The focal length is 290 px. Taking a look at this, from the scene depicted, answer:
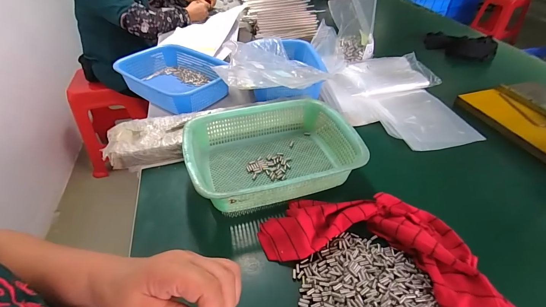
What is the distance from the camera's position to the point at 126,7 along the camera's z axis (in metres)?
1.010

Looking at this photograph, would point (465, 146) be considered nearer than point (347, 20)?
Yes

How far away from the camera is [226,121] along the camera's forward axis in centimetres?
56.7

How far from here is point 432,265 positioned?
0.376 metres

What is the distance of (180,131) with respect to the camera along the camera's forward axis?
0.580m

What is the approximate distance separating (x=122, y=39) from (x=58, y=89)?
0.782m

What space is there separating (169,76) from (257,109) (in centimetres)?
38.9

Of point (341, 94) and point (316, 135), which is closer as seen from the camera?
point (316, 135)

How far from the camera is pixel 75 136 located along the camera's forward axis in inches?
63.75

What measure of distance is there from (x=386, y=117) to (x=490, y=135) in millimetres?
218

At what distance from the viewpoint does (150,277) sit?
0.233 metres

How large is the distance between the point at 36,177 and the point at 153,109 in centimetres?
128.9

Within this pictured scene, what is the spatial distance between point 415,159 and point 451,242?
25.4 centimetres

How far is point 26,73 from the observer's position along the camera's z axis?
58.15 inches

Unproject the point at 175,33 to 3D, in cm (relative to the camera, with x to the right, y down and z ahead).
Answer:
(-37.2, -45.9, 109.0)

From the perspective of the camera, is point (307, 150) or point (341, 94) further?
point (341, 94)

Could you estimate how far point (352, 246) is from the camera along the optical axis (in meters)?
0.427

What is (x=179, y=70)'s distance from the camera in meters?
0.833

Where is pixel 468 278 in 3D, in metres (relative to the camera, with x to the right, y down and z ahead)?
(0.244, 0.156, 0.357)

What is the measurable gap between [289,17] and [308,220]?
900 millimetres

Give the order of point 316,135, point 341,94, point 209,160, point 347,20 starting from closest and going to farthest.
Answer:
point 209,160
point 316,135
point 341,94
point 347,20

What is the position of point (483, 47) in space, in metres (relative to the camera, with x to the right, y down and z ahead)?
(0.674, -0.339, 0.914)

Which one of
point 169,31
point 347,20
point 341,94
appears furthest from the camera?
point 169,31
